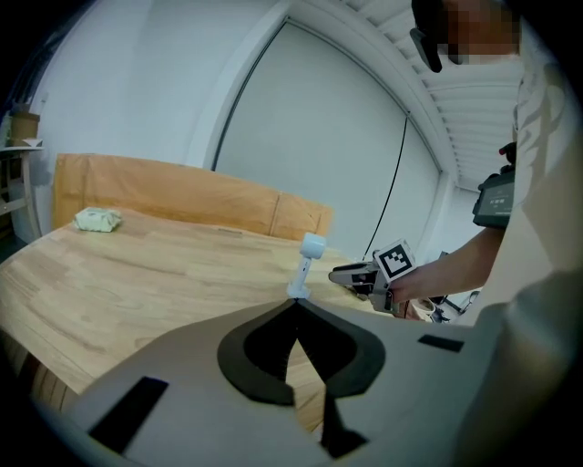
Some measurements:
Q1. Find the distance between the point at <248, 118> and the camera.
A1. approx. 759 millimeters

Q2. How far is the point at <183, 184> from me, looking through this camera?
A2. approx. 533 millimeters

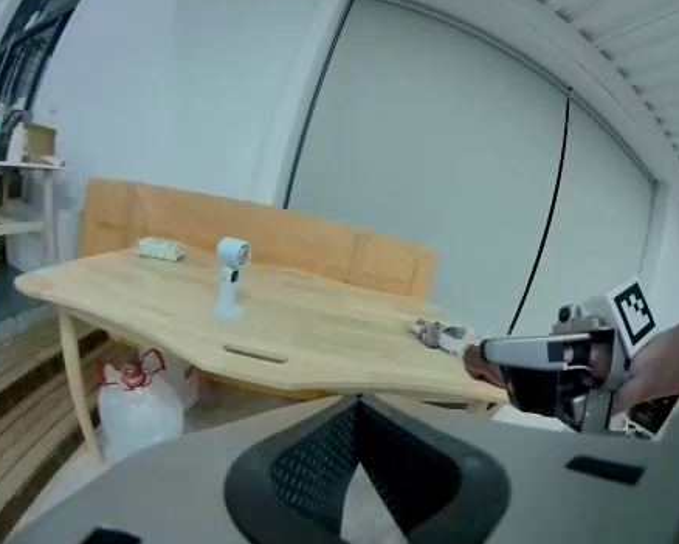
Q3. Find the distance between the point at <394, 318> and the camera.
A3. approx. 790 millimeters

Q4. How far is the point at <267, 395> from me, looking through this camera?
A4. approx. 1183 millimeters

